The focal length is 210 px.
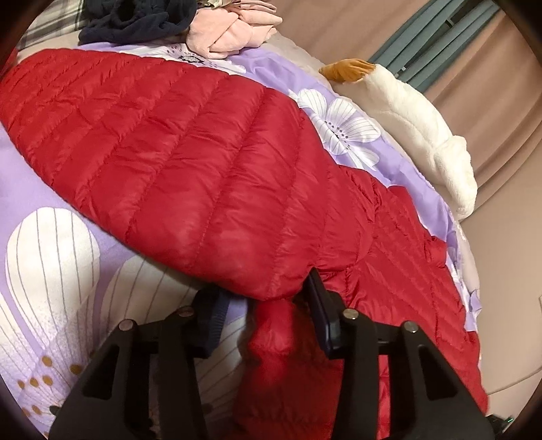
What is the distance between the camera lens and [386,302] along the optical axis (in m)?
0.120

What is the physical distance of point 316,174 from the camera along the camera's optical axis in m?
0.125

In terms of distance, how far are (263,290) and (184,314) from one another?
0.111ft

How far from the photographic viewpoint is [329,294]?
0.088 metres

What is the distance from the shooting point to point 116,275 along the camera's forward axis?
72mm

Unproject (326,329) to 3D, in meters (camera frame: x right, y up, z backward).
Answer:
(0.021, -0.041, -0.070)

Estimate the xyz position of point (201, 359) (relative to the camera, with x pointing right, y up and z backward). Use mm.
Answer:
(-30, -58, -70)

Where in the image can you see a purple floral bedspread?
(47, 257)

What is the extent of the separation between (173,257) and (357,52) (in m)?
1.277

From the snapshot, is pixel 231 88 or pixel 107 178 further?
pixel 231 88

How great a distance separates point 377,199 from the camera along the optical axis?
0.200 meters

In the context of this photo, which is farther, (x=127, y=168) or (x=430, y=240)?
(x=430, y=240)

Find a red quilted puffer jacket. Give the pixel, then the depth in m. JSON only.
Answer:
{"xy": [190, 162], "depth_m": 0.088}

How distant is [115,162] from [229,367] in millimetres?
111

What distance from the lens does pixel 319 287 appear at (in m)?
0.090

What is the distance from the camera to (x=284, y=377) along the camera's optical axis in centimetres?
6.7

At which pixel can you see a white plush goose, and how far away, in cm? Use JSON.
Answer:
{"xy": [416, 135], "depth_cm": 38.4}

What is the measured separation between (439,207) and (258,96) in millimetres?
490

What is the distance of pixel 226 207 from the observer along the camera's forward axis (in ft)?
0.279

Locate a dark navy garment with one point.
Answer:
(135, 20)

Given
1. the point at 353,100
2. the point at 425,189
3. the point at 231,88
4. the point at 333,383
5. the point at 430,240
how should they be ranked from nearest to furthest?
the point at 333,383 < the point at 231,88 < the point at 430,240 < the point at 425,189 < the point at 353,100
